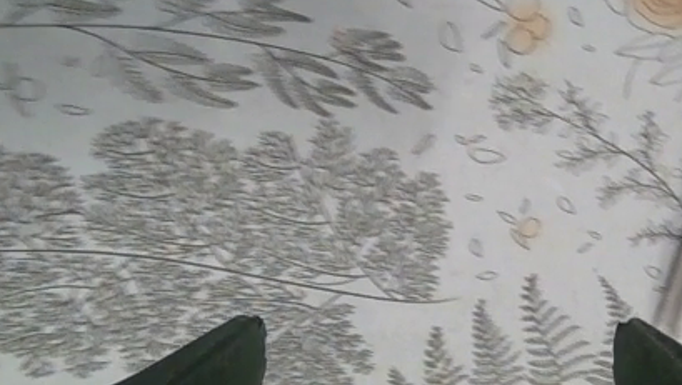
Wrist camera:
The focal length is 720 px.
* **dist point [332, 29] to point [20, 254] (centimetres):** 10.1
* **point [299, 70] depth estimate (centimetres):** 19.5
* **depth to point [10, 100] (centimetres):** 18.6
* **closer one (point [654, 359], point [651, 60]):** point [654, 359]
